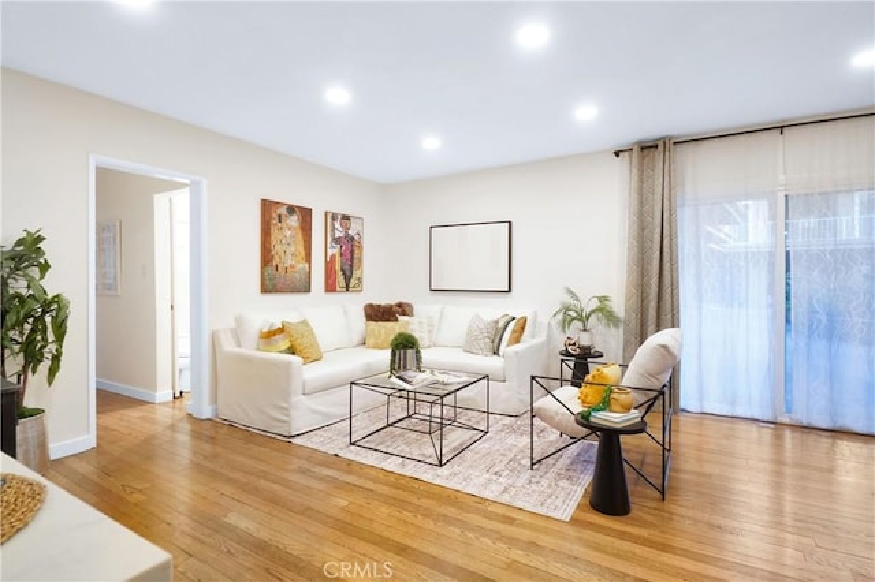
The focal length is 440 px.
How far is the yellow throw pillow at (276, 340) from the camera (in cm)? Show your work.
Edge pixels: (257, 342), (290, 342)
True size ≈ 27.4 cm
Size in the image = 290 - 257 = 33 px
Depth = focal length * true size / size in the image = 440 * 27.4 / 33 = 365.3 cm
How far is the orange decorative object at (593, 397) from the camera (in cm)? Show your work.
Edge pixels: (578, 392), (608, 392)
True size ≈ 17.4 cm
Size in the image = 608 - 578 = 30 px
Depth = focal length * true size / size in the image = 440 * 17.4 / 30 = 255.2 cm
